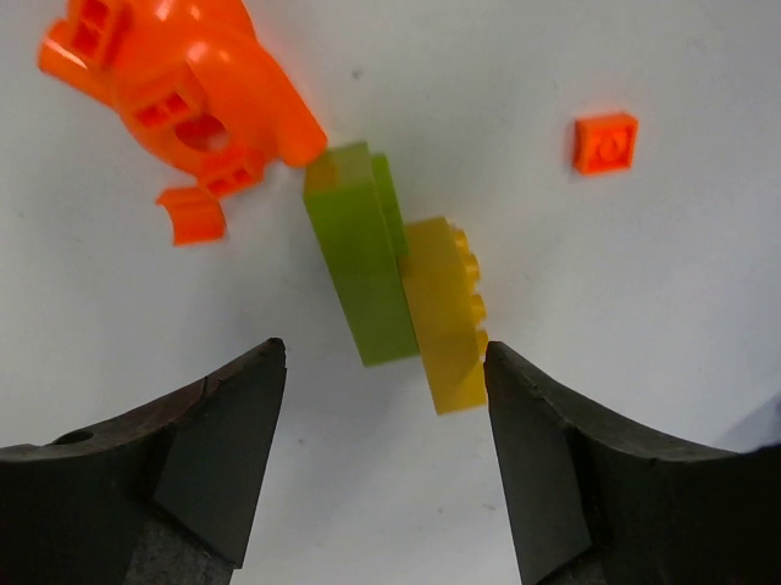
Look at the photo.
**Question:** Which way should the camera pan to bring the tiny orange plate at (605, 143) to the middle of the frame: left or right? Return JSON.
**Answer:** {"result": "right"}

**Question:** To centre the tiny orange plate at (605, 143) in the next shot, should the wrist yaw right or left? Return JSON.
**Answer:** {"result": "right"}

